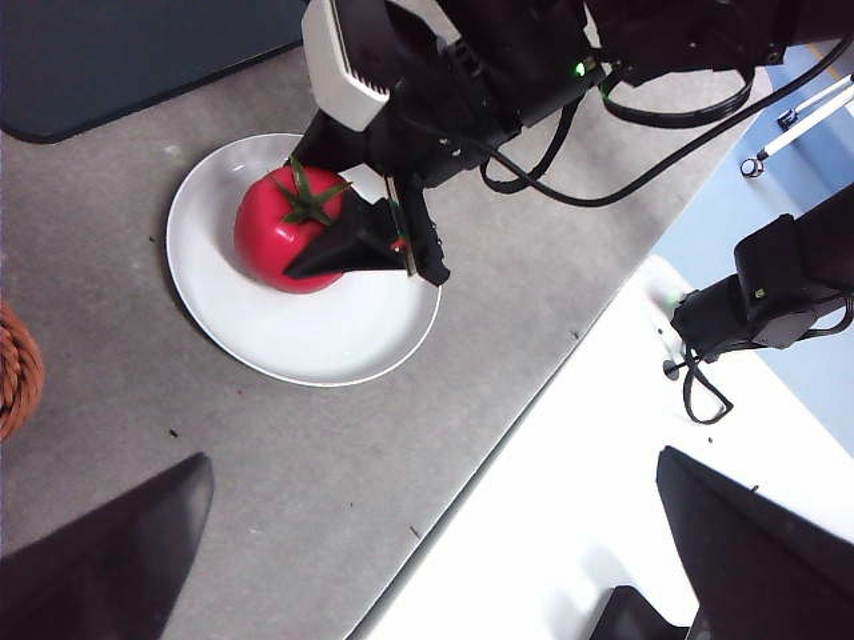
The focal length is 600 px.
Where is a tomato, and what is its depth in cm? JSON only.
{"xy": [286, 210], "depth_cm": 36.1}
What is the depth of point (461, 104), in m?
0.29
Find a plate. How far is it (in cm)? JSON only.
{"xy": [336, 336], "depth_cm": 41.1}
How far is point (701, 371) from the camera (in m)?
0.57
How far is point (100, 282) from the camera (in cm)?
35.7
